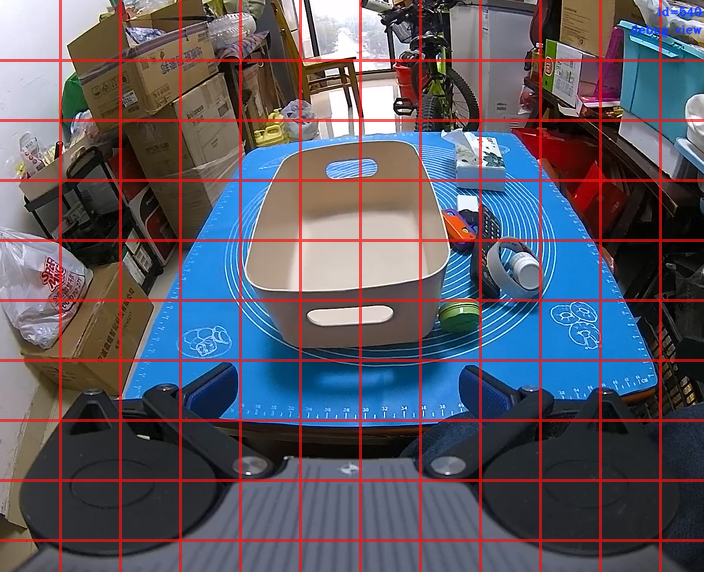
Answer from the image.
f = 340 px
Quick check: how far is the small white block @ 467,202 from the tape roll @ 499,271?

Around 17.4 centimeters

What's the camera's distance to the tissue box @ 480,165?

Around 52.0 centimeters

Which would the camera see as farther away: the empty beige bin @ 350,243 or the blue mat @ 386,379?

The empty beige bin

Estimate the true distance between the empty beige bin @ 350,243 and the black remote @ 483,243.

Around 19.2 centimeters

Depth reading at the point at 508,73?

Around 121.5 centimeters

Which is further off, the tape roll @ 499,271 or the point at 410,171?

The point at 410,171

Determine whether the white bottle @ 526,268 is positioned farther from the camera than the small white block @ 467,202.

No

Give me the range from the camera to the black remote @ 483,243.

Around 41.2 centimeters

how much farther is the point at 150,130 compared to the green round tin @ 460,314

Around 55.0 centimeters

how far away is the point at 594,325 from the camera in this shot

Around 34.3 centimeters

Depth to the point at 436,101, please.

Around 86.4 centimeters

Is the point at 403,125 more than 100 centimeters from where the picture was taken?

Yes

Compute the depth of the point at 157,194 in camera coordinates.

Around 109.8 centimeters

